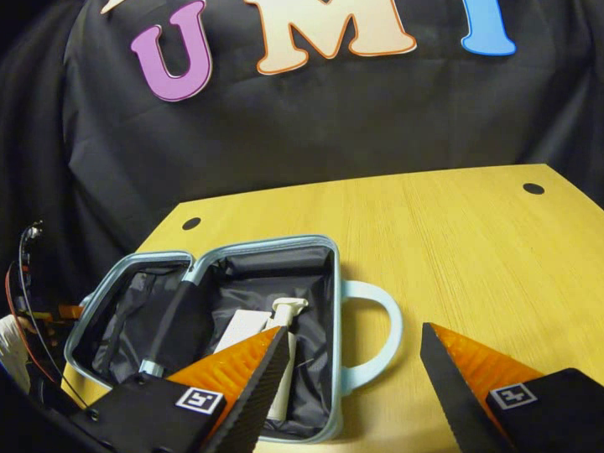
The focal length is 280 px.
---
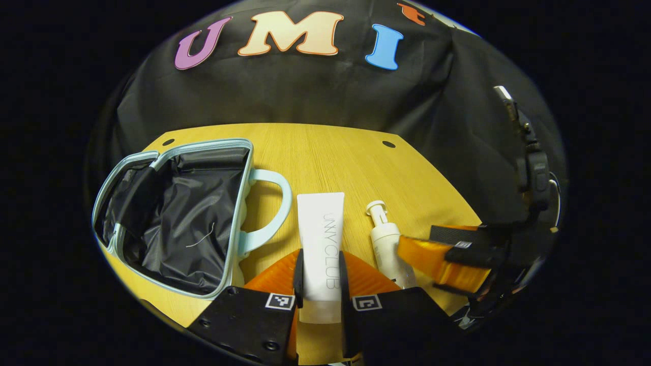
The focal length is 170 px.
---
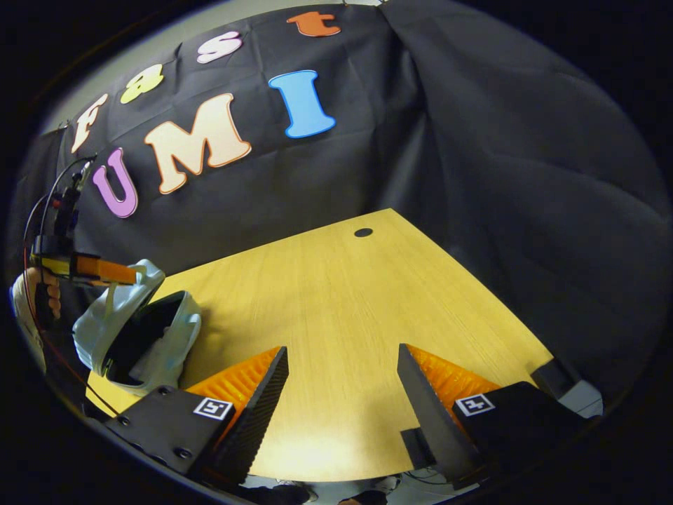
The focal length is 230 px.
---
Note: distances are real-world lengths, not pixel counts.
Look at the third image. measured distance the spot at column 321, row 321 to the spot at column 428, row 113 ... 34.3 inches
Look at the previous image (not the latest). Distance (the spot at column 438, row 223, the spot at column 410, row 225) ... 3.3 inches
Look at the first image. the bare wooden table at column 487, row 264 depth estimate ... 13.3 inches
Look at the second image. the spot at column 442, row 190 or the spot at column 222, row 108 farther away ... the spot at column 222, row 108
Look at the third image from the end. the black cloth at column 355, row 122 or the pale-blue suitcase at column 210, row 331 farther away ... the black cloth
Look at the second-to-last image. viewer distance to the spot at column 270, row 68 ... 16.1 inches
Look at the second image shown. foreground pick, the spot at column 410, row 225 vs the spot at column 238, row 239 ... the spot at column 238, row 239
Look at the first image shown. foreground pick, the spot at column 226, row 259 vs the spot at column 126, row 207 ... the spot at column 226, row 259
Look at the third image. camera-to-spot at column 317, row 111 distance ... 23.5 inches
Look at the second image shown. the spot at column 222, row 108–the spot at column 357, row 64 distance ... 22.0 inches
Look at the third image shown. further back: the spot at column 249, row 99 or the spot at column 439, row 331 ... the spot at column 249, row 99
